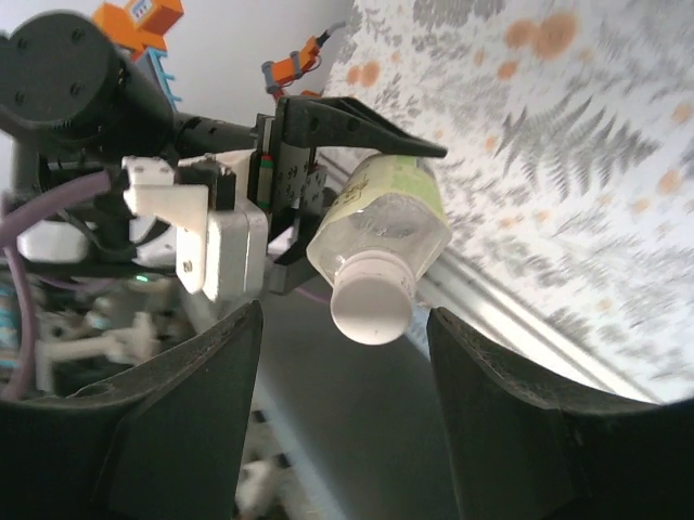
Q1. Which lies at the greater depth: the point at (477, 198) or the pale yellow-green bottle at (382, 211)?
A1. point at (477, 198)

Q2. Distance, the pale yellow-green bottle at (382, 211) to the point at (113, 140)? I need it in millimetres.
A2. 145

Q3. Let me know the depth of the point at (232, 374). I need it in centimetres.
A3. 11.2

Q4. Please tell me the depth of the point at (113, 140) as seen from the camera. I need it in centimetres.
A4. 21.6

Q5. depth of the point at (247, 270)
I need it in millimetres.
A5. 189

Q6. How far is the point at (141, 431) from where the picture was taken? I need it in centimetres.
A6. 6.3

